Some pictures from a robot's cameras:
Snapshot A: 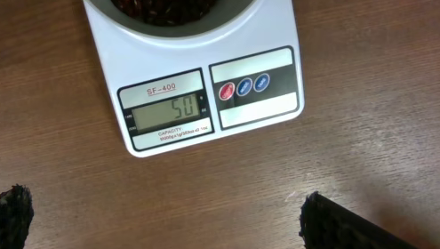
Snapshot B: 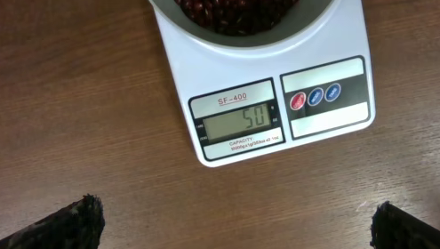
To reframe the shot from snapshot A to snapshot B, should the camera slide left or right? left
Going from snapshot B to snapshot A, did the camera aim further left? no
